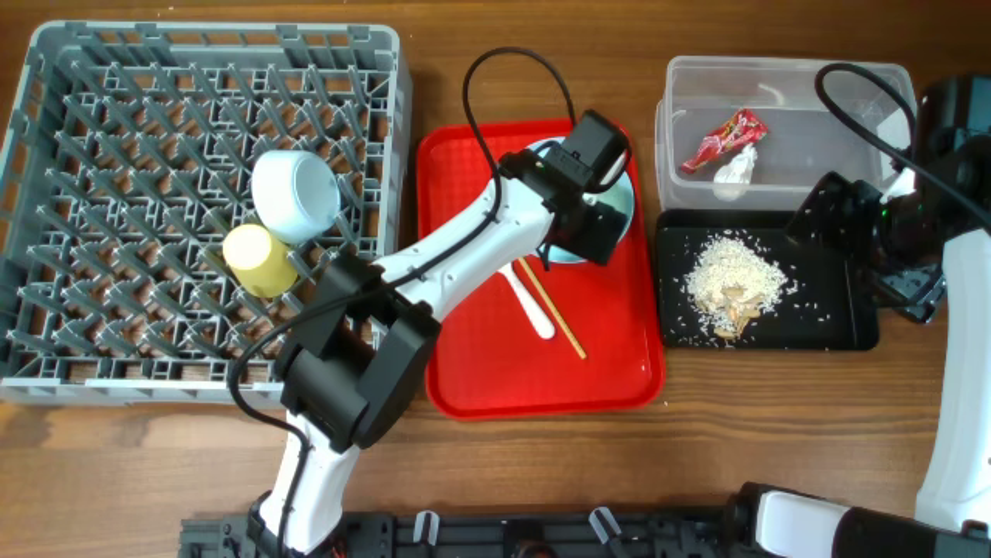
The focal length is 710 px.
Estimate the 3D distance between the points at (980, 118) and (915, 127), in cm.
5.2
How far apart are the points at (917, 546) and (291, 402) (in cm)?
41.6
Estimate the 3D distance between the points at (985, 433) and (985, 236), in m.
0.11
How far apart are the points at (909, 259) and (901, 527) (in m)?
0.23
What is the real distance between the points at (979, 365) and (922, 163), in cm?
18.3
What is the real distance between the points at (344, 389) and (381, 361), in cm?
4.3
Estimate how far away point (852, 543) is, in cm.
46.5
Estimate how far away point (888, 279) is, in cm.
59.1
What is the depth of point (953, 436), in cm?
41.8
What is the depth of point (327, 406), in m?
0.51
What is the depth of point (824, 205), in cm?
62.2
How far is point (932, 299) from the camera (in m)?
0.61
